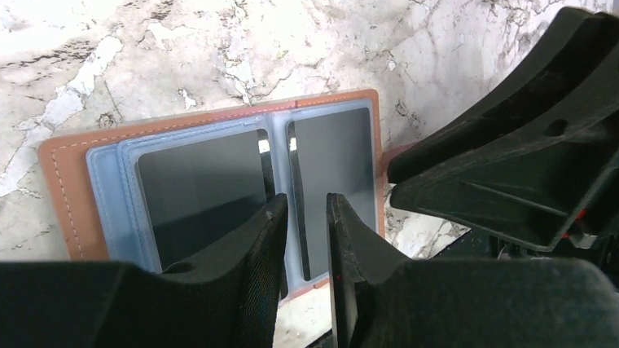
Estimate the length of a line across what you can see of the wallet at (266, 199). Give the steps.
True span ≈ 15.9 cm
Opposite edges: (62, 229), (382, 183)
Span in the image = sqrt((382 - 62)^2 + (229 - 183)^2) = 323 px
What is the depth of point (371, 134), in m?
0.204
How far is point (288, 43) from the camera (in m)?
0.167
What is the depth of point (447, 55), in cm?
25.2
